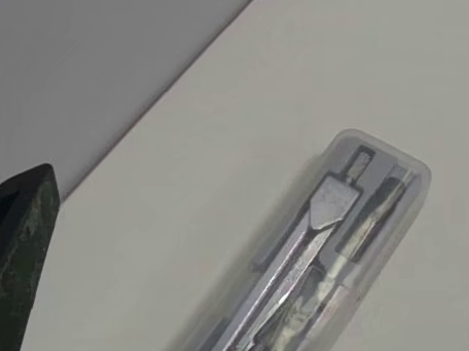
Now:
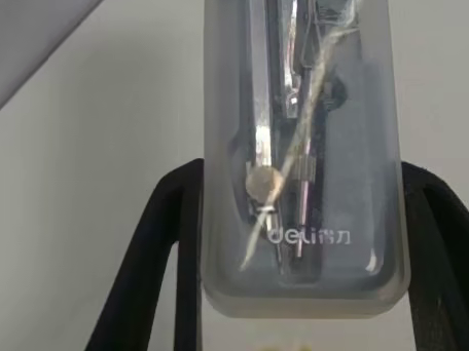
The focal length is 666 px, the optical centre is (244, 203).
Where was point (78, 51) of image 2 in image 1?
[100, 186]
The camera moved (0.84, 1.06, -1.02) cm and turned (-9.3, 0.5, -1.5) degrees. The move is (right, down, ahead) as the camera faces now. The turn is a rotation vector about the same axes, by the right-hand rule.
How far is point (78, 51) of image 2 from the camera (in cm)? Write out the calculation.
In image 1: (100, 186)
Lens distortion: small
With the camera's turn undone = (100, 186) rotated by (9.3, -0.5, 1.5) degrees = (93, 72)
Shift in y = 72 - 51 = 21 px
Pixels from centre = 72 - 203 = -131 px
Depth = (focal length · move down - pixels from centre · move ahead) / shift = (666 · 1.06 - (-131) · (-1.02)) / 21 = (705.96 - 133.62) / 21 = 572.34 / 21 = 27.3 cm
